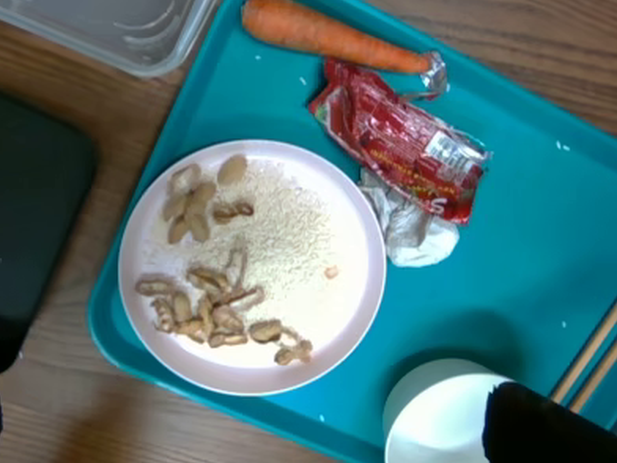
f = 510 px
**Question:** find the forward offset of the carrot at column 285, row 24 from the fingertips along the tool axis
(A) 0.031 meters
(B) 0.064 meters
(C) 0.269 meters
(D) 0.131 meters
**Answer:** C

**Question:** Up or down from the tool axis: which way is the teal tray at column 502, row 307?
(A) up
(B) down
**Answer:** B

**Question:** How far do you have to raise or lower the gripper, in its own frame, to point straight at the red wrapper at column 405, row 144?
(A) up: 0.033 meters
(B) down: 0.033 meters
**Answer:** B

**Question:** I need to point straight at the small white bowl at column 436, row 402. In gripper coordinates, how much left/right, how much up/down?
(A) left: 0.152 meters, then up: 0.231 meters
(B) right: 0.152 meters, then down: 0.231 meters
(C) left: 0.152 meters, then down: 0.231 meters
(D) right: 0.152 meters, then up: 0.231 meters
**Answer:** B

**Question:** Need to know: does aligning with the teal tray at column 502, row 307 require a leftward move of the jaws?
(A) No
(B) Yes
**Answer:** A

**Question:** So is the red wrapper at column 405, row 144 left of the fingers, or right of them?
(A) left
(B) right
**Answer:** B

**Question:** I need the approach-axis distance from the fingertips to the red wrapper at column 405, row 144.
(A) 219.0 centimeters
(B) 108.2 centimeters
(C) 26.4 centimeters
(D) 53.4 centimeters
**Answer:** C

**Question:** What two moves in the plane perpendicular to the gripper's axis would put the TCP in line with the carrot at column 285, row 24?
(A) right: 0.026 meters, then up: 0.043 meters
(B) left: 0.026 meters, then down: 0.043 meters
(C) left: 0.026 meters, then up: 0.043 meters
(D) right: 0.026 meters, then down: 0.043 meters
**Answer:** A

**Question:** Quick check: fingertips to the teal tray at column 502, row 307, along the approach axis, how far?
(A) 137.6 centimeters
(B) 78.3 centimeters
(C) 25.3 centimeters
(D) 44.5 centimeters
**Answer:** C

